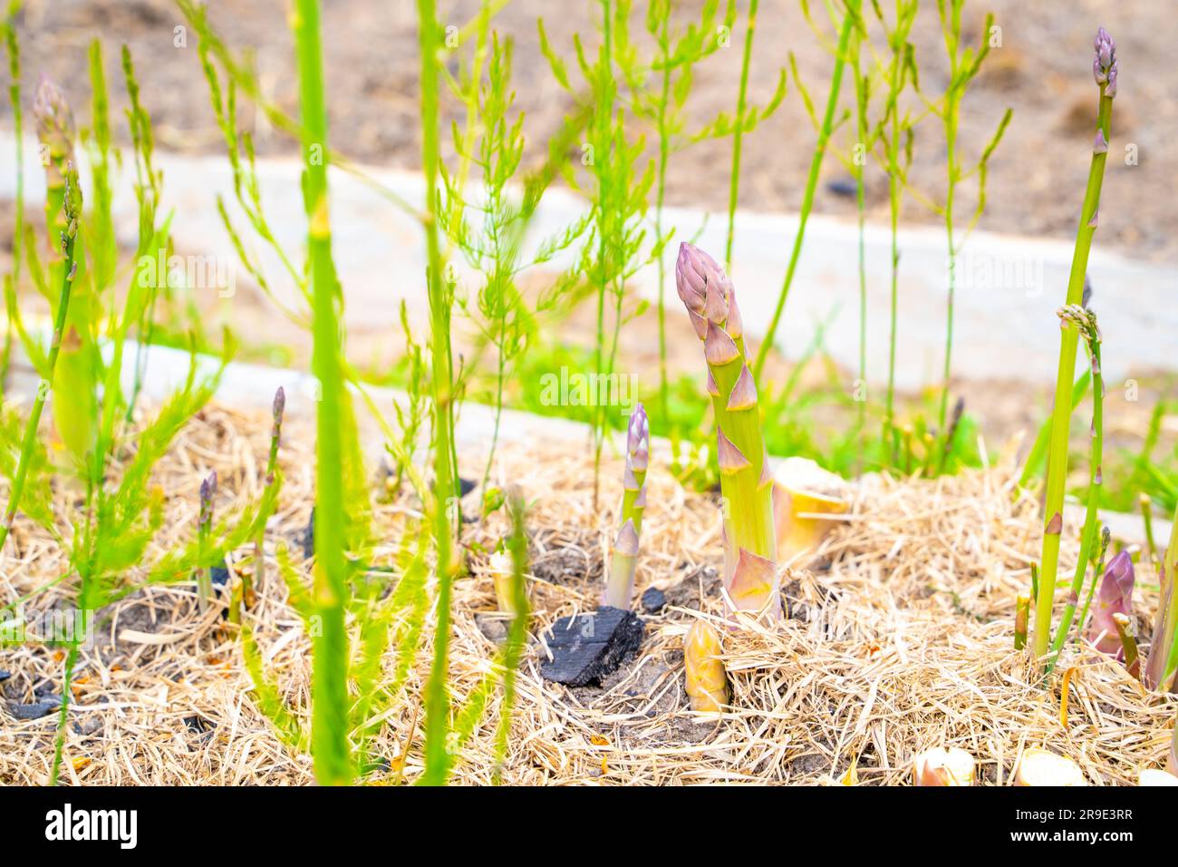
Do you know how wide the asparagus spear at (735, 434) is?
1.6 cm.
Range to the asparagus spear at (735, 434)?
61.6 cm.
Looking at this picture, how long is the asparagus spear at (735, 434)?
13.7 cm.
